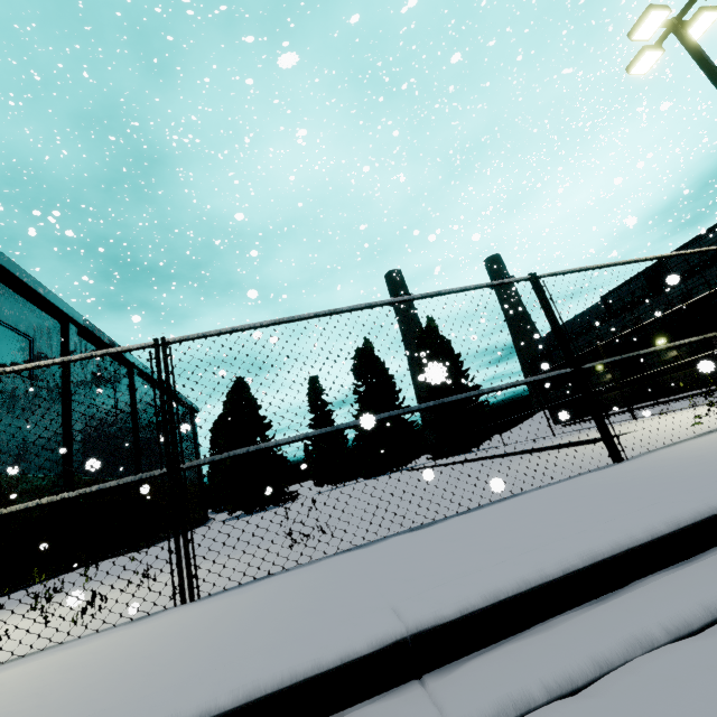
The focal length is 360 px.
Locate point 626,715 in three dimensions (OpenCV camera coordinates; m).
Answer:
(0.97, 1.29, 1.30)

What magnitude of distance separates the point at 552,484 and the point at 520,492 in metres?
0.41

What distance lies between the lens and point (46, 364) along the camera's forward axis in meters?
4.28

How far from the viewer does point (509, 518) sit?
3.55 m

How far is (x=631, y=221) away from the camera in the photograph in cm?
584

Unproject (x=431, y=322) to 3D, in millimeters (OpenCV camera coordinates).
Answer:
(6831, -3390, 33375)

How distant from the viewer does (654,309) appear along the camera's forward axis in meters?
27.4

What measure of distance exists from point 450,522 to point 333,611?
2074mm

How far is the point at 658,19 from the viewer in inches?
368

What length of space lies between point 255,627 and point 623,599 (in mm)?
2228

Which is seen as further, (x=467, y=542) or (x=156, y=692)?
(x=467, y=542)

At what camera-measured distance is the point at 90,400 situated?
2555cm

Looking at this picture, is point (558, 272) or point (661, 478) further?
point (558, 272)

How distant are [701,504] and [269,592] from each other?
3392 mm

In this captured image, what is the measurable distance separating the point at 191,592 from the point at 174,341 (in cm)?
285

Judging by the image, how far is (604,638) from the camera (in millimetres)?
1636

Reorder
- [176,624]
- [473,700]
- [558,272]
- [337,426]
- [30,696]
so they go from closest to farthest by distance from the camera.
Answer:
1. [473,700]
2. [30,696]
3. [176,624]
4. [337,426]
5. [558,272]

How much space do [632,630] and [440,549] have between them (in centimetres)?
161

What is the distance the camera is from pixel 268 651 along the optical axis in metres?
1.94

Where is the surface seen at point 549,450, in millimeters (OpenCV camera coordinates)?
(6065, 2935, 11383)

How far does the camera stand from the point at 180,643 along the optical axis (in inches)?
100

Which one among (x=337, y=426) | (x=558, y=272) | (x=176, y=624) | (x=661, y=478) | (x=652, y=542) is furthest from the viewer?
(x=558, y=272)

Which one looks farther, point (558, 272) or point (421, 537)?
point (558, 272)
